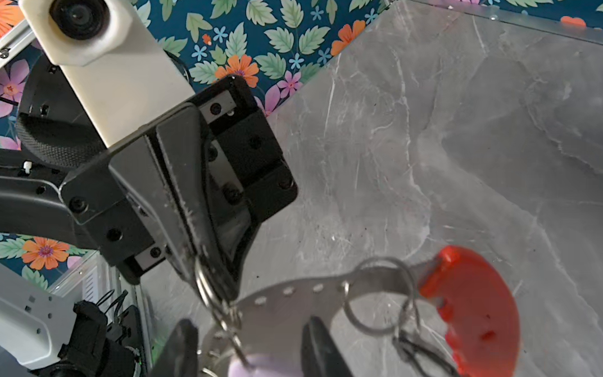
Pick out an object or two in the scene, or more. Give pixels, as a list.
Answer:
- small silver ring (209, 282)

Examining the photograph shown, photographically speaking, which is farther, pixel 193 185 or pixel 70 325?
pixel 70 325

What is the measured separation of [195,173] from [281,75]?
27.57 inches

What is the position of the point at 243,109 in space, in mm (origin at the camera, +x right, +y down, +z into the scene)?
(-31, -40, 194)

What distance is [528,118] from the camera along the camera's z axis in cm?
49.9

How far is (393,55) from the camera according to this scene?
26.43 inches

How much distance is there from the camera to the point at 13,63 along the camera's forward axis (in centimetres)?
54.1

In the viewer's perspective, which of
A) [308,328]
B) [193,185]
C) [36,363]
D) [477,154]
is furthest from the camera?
[477,154]

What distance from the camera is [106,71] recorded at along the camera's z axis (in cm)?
15.0

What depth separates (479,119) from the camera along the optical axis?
0.529 metres

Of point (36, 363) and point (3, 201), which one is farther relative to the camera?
point (36, 363)

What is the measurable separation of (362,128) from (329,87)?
0.131 metres

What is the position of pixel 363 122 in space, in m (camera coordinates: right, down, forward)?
(0.097, -0.104, 0.620)

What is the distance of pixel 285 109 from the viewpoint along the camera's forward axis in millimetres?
734

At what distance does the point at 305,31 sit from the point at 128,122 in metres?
0.683

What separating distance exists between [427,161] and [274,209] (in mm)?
375

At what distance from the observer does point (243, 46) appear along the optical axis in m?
0.726

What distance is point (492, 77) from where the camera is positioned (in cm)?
55.3
